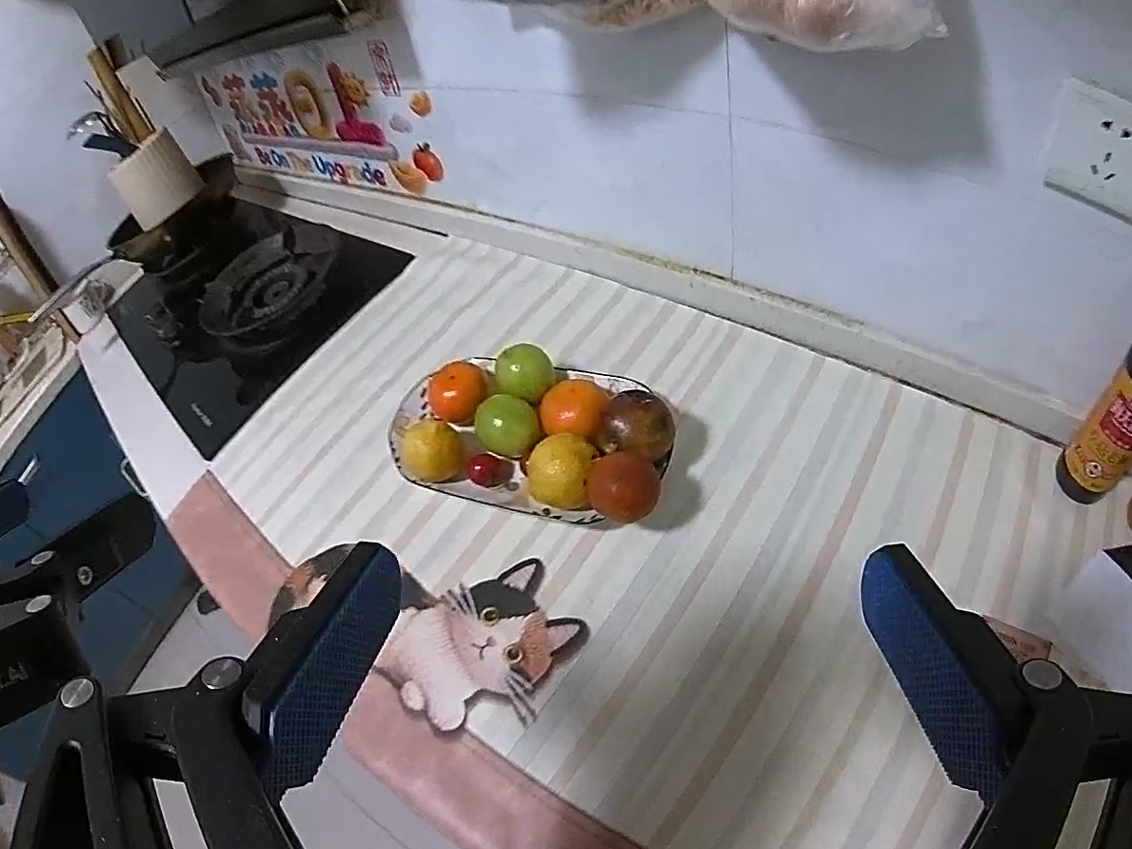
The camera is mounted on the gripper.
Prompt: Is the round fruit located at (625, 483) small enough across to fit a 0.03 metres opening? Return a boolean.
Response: False

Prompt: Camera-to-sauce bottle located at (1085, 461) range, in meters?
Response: Around 0.402 metres.

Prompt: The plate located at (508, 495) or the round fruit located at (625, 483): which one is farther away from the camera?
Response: The plate.

